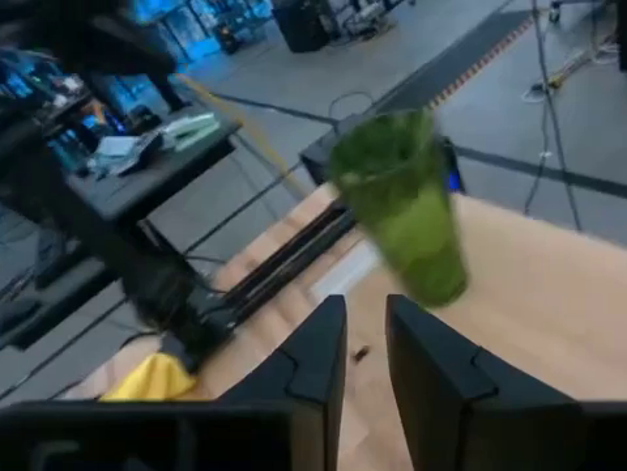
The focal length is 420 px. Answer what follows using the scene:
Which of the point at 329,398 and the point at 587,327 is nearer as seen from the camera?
the point at 329,398

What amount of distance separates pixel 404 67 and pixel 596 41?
120.3 cm

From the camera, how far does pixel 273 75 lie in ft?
14.427

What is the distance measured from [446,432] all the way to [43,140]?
1.906 ft

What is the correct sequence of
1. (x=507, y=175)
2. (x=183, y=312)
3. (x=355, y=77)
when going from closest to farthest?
1. (x=183, y=312)
2. (x=507, y=175)
3. (x=355, y=77)

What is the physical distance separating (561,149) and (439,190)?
172.6 centimetres

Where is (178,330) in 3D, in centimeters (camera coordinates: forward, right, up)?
(67.0, -20.9, -14.7)

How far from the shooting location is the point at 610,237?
4.362ft

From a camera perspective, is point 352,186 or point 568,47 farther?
point 568,47

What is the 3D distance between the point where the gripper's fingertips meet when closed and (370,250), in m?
0.602

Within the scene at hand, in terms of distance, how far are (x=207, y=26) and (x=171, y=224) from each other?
314.3 centimetres

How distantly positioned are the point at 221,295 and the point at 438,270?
19.59 inches

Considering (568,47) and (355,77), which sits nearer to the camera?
(568,47)

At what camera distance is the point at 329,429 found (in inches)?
2.43

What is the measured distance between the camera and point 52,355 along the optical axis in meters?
2.426

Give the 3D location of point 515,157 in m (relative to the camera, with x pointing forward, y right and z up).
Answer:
(1.829, 0.884, 0.340)

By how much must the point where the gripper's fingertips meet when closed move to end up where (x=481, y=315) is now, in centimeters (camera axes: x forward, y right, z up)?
(24.2, 12.5, -4.8)

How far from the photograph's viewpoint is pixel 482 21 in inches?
118.74

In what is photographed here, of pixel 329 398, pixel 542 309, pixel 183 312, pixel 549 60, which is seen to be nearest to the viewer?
pixel 329 398

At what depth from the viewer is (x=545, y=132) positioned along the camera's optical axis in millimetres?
1853

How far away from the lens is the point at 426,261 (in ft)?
1.131

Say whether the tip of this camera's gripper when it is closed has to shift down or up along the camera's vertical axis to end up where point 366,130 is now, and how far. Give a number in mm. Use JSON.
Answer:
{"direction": "up", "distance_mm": 104}

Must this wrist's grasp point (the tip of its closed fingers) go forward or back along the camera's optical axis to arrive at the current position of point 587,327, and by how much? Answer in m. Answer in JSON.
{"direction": "forward", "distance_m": 0.193}

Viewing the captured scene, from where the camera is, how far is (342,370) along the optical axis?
8.3cm

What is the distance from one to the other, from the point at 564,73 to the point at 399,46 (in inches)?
61.86

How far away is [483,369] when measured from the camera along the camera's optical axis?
0.067 metres

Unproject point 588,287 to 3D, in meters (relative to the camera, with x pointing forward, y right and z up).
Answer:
(0.322, 0.215, -0.040)
